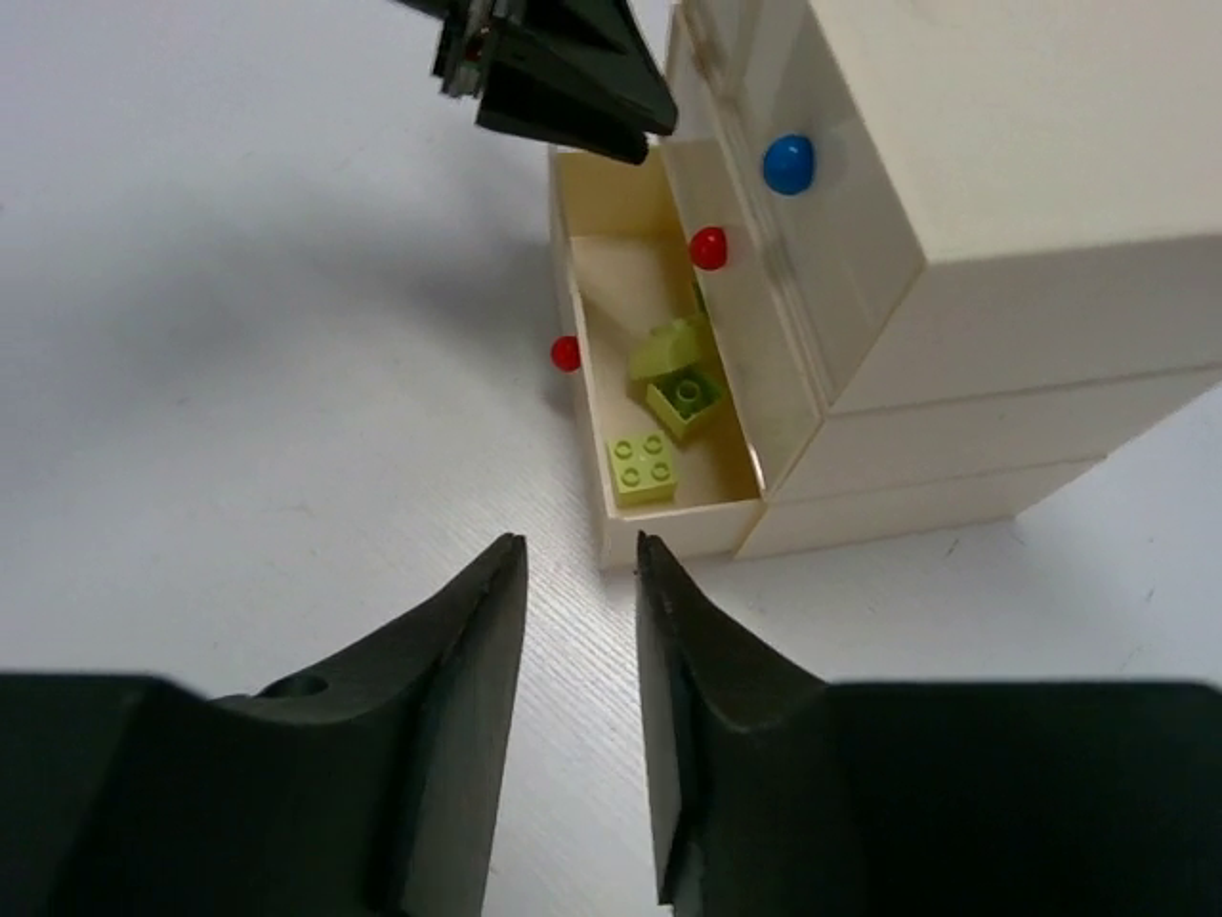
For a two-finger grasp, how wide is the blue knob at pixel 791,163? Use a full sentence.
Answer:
A gripper closing on the blue knob at pixel 791,163 needs an opening of about 0.017 metres.
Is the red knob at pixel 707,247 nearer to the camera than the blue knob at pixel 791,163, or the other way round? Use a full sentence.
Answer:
Between the red knob at pixel 707,247 and the blue knob at pixel 791,163, the nearer to the camera turns out to be the blue knob.
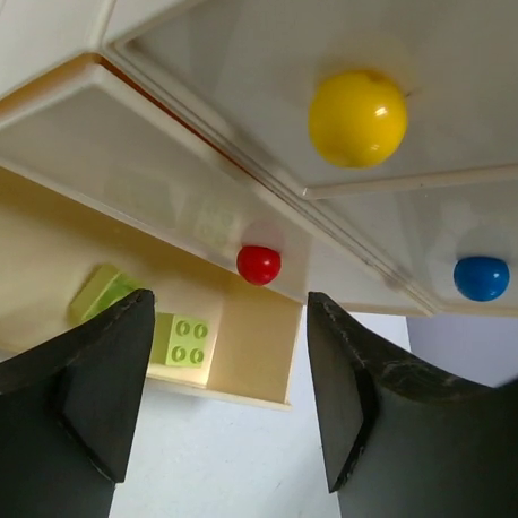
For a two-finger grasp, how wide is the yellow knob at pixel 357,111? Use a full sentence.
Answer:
A gripper closing on the yellow knob at pixel 357,111 needs an opening of about 0.019 metres.
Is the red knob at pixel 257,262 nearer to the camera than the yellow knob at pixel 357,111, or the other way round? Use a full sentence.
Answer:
Between the red knob at pixel 257,262 and the yellow knob at pixel 357,111, the nearer to the camera turns out to be the yellow knob.
